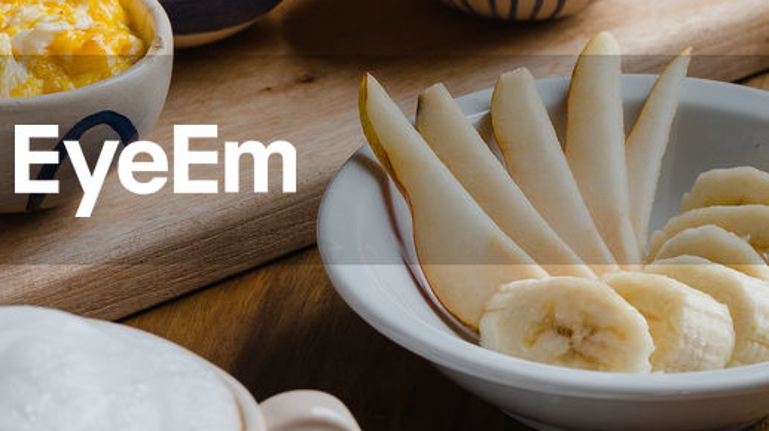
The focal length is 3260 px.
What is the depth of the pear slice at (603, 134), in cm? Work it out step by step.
Edges: (597, 33), (622, 265)
Physical size ≈ 5.7 cm
Size in the image = √((622 - 597)² + (265 - 33)²) = 233 px
Distance = focal length · physical size / size in the image = 3260 · 5.7 / 233 = 79.8 cm
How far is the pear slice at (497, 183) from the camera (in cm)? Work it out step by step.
Edges: (420, 94), (556, 267)
Physical size ≈ 5.3 cm
Size in the image = √((556 - 420)² + (267 - 94)²) = 220 px
Distance = focal length · physical size / size in the image = 3260 · 5.3 / 220 = 78.5 cm
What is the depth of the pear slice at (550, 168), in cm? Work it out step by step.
Edges: (506, 72), (591, 265)
Physical size ≈ 5.1 cm
Size in the image = √((591 - 506)² + (265 - 72)²) = 211 px
Distance = focal length · physical size / size in the image = 3260 · 5.1 / 211 = 78.8 cm
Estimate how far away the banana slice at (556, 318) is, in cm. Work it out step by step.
Edges: (481, 319), (654, 348)
Physical size ≈ 3.9 cm
Size in the image = √((654 - 481)² + (348 - 319)²) = 175 px
Distance = focal length · physical size / size in the image = 3260 · 3.9 / 175 = 72.7 cm
